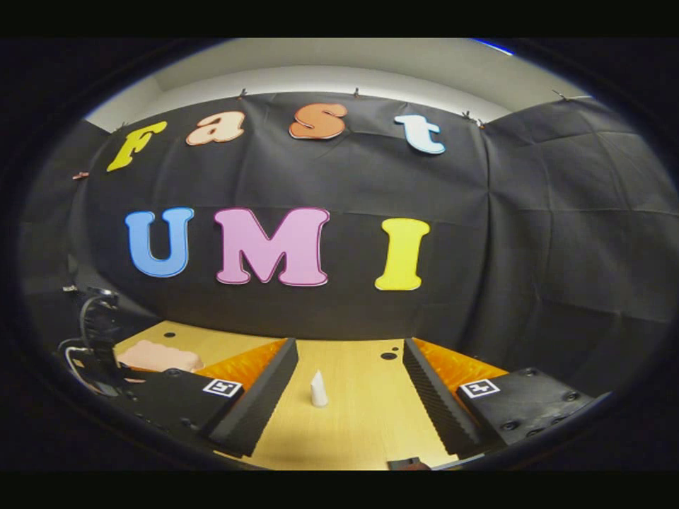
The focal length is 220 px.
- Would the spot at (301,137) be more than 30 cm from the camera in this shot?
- yes
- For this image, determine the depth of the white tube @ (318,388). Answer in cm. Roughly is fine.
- About 40 cm.
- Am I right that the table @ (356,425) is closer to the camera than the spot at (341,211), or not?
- yes
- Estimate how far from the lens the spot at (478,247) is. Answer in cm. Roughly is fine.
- Close to 70 cm.
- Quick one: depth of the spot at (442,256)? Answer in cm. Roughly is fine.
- Around 69 cm.
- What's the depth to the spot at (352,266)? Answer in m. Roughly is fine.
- Maybe 0.68 m.
